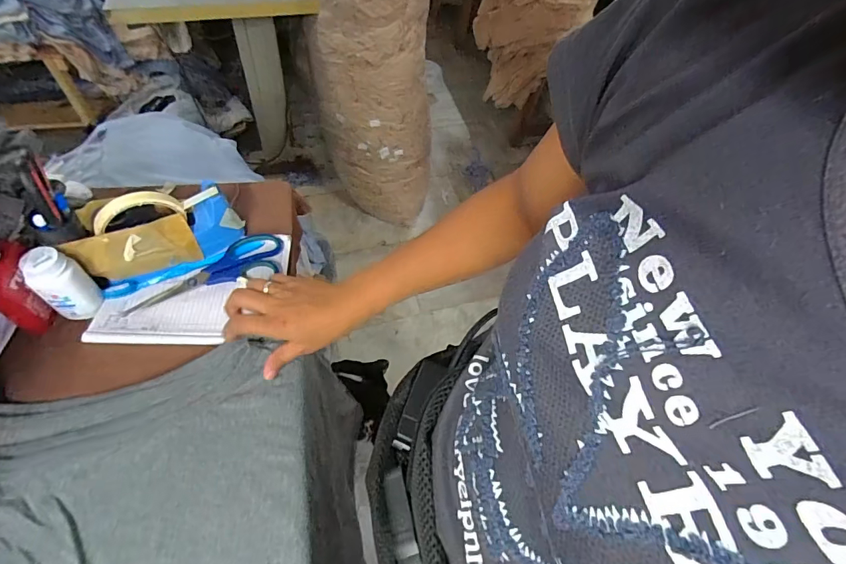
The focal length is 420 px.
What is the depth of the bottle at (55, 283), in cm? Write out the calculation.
Edges: (25, 253), (96, 314)
Real size ≈ 10.0 cm
Size in the image = √((96 − 25)² + (314 − 253)²) = 94 px
Distance from the camera = focal length × real size / size in the image = 420 × 10.0 / 94 = 44.7 cm
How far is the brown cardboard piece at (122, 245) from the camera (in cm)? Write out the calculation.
Edges: (58, 248), (202, 256)
Real size ≈ 16.5 cm
Size in the image = √((202 − 58)² + (256 − 248)²) = 144 px
Distance from the camera = focal length × real size / size in the image = 420 × 16.5 / 144 = 48.1 cm
